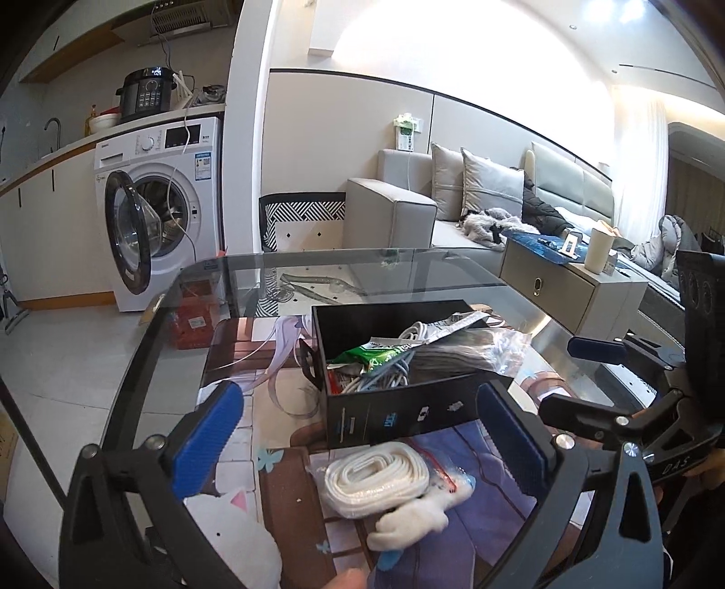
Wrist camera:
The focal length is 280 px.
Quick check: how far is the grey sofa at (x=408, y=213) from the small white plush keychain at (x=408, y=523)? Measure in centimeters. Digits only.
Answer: 97.2
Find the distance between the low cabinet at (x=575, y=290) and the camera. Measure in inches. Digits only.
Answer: 25.7
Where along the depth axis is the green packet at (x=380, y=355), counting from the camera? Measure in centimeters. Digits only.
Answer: 22.2
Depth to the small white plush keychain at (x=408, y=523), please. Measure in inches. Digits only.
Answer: 5.1
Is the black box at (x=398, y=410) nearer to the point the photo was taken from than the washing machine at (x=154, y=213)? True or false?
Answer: True
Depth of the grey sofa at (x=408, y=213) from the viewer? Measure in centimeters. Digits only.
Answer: 97.3
